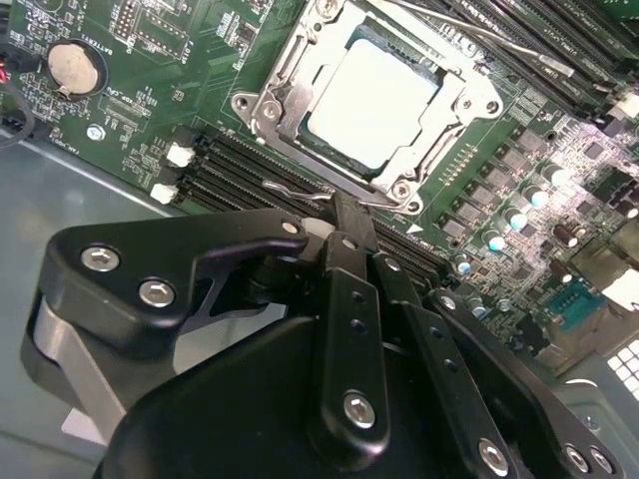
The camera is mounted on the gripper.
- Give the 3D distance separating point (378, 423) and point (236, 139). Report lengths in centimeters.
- Looks like 15.0 centimeters.
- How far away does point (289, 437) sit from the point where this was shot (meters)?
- 0.061 meters, roughly.
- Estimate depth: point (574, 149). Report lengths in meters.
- Depth: 0.183 meters.
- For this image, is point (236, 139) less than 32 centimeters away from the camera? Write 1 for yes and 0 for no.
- 1
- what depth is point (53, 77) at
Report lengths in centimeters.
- 16.6 centimeters.
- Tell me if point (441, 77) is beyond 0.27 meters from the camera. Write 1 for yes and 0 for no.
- 0
